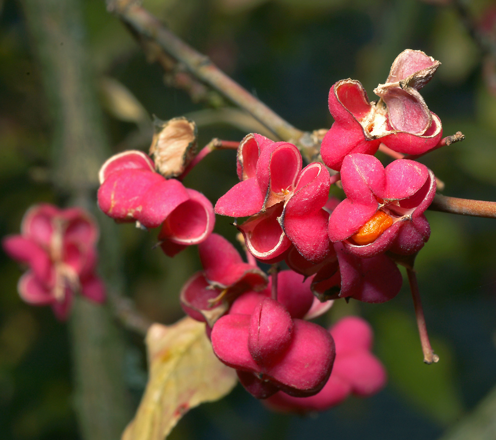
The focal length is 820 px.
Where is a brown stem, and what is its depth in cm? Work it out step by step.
Position in the image: (421, 319)
Endpoints: (409, 269), (431, 363)
Size in the image = sqrt((431 - 409)**2 + (363 - 269)**2) = 97 px
Real size ~ 1.2 cm
Depth = focal length * real size / size in the image = 820 * 1.2 / 97 = 10.1 cm
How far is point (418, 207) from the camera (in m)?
0.090
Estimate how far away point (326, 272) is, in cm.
9.9
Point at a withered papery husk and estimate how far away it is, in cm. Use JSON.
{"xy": [173, 145], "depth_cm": 10.6}
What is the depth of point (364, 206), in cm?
9.0
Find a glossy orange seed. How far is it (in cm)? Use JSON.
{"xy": [372, 228], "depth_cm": 9.1}
